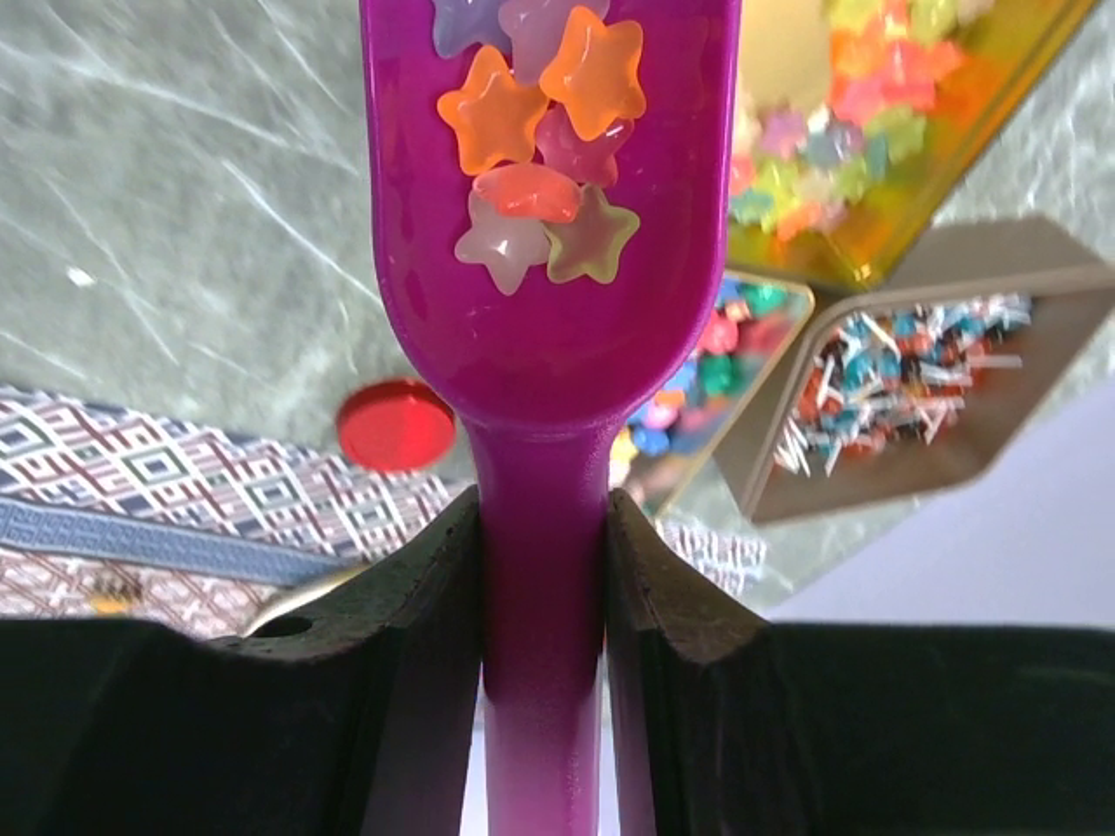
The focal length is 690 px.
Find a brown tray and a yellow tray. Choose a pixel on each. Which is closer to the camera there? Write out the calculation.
Brown tray: at (962, 262), depth ≈ 34.5 cm
Yellow tray: at (1013, 44), depth ≈ 26.4 cm
Compare the depths: 26.4 < 34.5
Closer to the camera: yellow tray
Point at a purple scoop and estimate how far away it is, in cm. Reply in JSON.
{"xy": [544, 366], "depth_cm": 10.8}
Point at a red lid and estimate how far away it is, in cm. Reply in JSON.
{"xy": [396, 425], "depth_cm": 36.4}
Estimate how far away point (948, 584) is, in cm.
61.0
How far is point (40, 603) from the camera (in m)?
0.421
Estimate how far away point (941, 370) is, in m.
0.443
